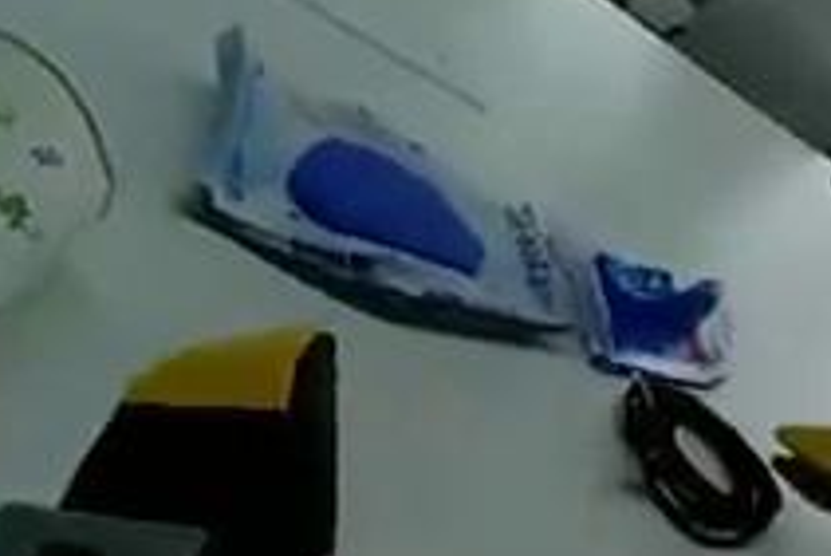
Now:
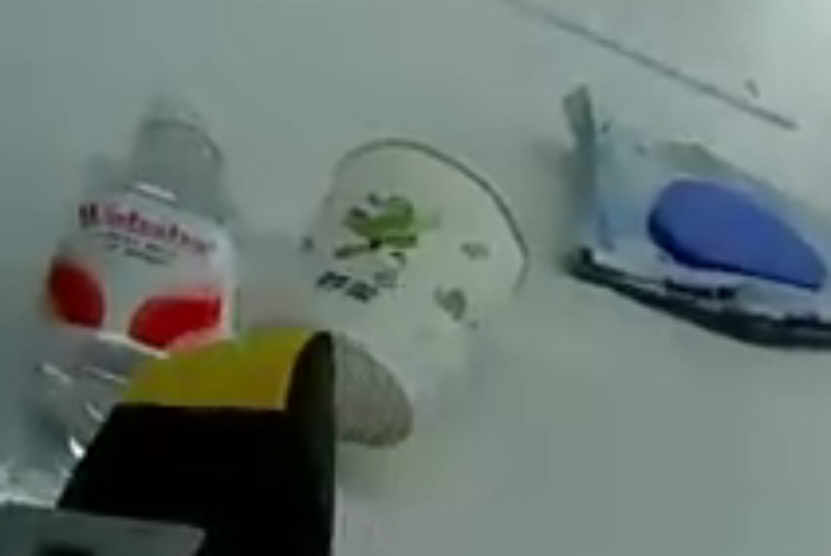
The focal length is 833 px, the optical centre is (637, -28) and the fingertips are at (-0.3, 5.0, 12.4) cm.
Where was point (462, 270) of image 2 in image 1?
[29, 174]
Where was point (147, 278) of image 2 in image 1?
out of view
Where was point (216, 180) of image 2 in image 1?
out of view
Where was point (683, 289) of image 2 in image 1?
[312, 251]
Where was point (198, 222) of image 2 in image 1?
out of view
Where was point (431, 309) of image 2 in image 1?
out of view
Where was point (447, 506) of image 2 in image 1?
out of view
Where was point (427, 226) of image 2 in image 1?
out of view
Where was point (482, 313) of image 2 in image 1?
[49, 227]
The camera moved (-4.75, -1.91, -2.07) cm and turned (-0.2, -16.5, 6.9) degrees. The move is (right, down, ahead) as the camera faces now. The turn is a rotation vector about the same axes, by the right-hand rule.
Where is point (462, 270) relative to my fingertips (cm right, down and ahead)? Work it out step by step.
Same point in image 1: (29, 174)
Lens distortion: too large to triangulate
Depth ≈ 23.2 cm
Right of the camera ≈ -5.2 cm
Down from the camera ≈ 8.8 cm
Offset = (right, down, depth) - fingertips = (-5.2, 8.8, 23.2) - (-0.3, 5.0, 12.4) = (-4.9, 3.8, 10.8) cm
Between the fingers? no
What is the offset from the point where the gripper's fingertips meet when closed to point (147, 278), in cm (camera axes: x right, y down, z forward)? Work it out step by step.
Same point in image 1: out of view, so can't triangulate
Depth ≈ 16.3 cm
Right of the camera ≈ -11.6 cm
Down from the camera ≈ 7.2 cm
Offset = (right, down, depth) - fingertips = (-11.6, 7.2, 16.3) - (-0.3, 5.0, 12.4) = (-11.3, 2.2, 3.9) cm
Between the fingers? no
